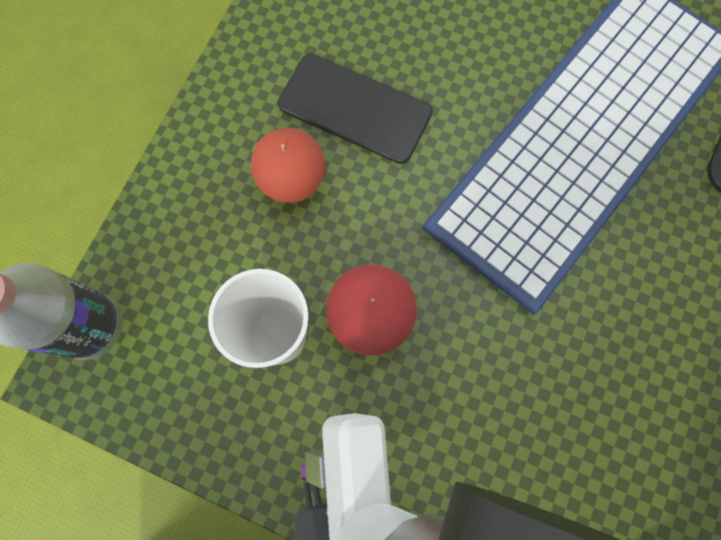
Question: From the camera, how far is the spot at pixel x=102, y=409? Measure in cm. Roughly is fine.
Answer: Its depth is about 51cm.

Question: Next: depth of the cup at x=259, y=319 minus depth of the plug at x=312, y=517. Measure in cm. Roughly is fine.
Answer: The cup at x=259, y=319 is farther by 14cm.

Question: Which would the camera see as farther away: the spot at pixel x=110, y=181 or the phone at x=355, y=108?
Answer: I think the spot at pixel x=110, y=181.

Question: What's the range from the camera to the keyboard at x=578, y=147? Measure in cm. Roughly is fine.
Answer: Approximately 55cm.

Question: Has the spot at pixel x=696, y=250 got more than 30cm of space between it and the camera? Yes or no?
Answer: Yes.

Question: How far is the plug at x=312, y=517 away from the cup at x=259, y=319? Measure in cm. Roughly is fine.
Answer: My estimate is 20cm.

